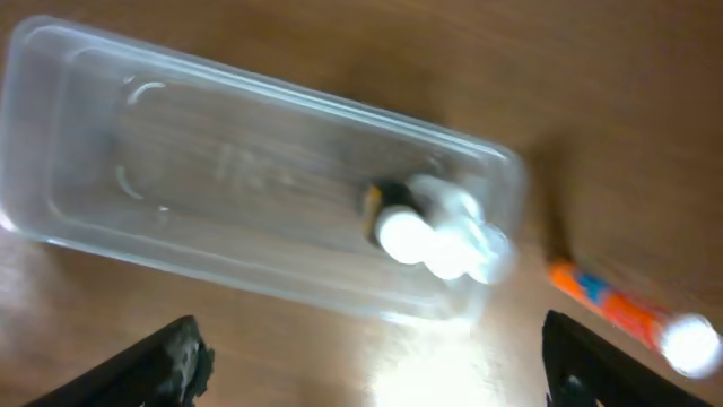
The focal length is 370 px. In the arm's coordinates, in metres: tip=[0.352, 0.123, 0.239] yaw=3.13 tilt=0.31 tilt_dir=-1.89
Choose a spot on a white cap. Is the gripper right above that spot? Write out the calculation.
White cap: pixel (394, 221)
Where the gripper would land: (333, 205)
Offset right in the picture ≈ 0.034 m
Offset up in the picture ≈ 0.007 m (as if seen from straight overhead; perspective puts the point's pixel below the landing spot)
Picture right, in the arm's axes = (cos(yaw), sin(yaw)) = (cos(3.13), sin(3.13)) = (-1.000, 0.012)
Picture up, in the arm's axes = (-sin(yaw), cos(yaw)) = (-0.012, -1.000)
Move = offset right * picture right + offset up * picture up = 0.034 * (-1.000, 0.012) + 0.007 * (-0.012, -1.000) = (-0.034, -0.007) m
New position = tip + move = (0.352, 0.123) + (-0.034, -0.007) = (0.318, 0.116) m
Length of the move = sqrt((-0.034)^2 + (-0.007)^2) = 0.035 m
Lined up (within 0.02 m)? 0.035 >= 0.02, so no
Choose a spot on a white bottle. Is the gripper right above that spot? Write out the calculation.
White bottle: pixel (459, 244)
Where the gripper would land: (333, 205)
Offset right in the picture ≈ 0.074 m
Offset up in the picture ≈ -0.008 m
Picture right, in the arm's axes = (cos(yaw), sin(yaw)) = (cos(3.13), sin(3.13)) = (-1.000, 0.012)
Picture up, in the arm's axes = (-sin(yaw), cos(yaw)) = (-0.012, -1.000)
Move = offset right * picture right + offset up * picture up = 0.074 * (-1.000, 0.012) + (-0.008) * (-0.012, -1.000) = (-0.074, 0.009) m
New position = tip + move = (0.352, 0.123) + (-0.074, 0.009) = (0.278, 0.132) m
Length of the move = sqrt((-0.074)^2 + 0.009^2) = 0.075 m
Lined up (within 0.02 m)? 0.075 >= 0.02, so no
